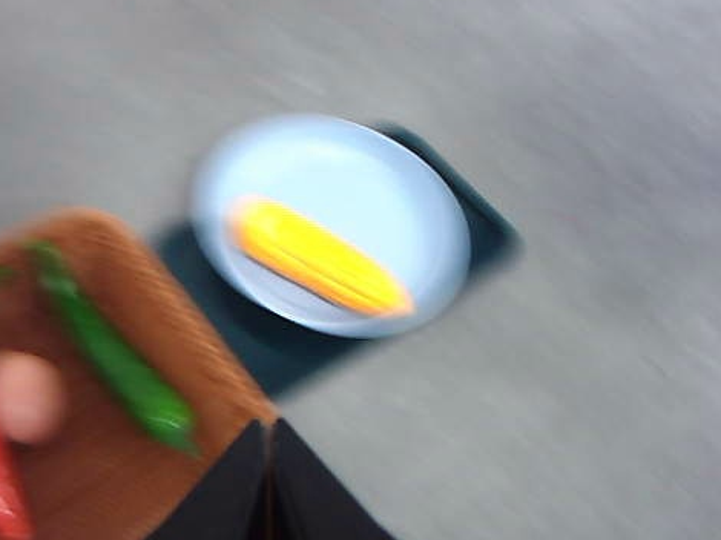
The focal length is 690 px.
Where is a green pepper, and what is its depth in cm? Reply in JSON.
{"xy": [146, 396], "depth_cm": 43.6}
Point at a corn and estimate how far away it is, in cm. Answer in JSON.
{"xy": [283, 240], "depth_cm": 52.7}
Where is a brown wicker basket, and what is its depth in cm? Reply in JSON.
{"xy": [102, 485], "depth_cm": 43.9}
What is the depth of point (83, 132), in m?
0.623
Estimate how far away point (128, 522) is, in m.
0.428
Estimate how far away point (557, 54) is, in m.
0.738
